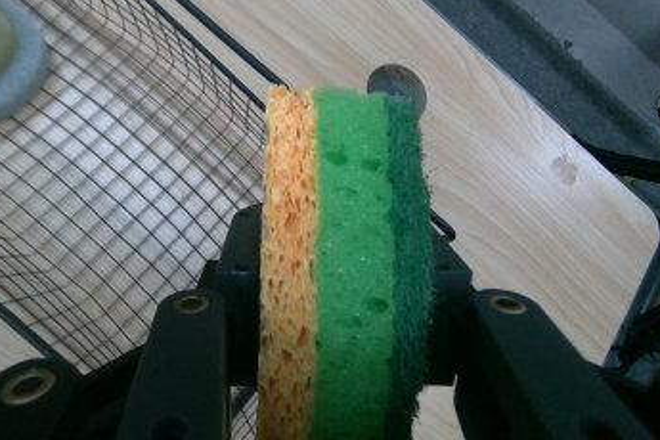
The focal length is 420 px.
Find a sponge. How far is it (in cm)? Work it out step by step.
Location: (345, 249)
Endpoints: (260, 262), (429, 265)
Size in pixels = sqrt((429 - 260)**2 + (265 - 262)**2) = 169 px
Real size ~ 2.7 cm
Depth = focal length * real size / size in pixels = 420 * 2.7 / 169 = 6.7 cm
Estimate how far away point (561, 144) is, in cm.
33.9
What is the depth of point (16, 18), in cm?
24.3
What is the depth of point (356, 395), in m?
0.064
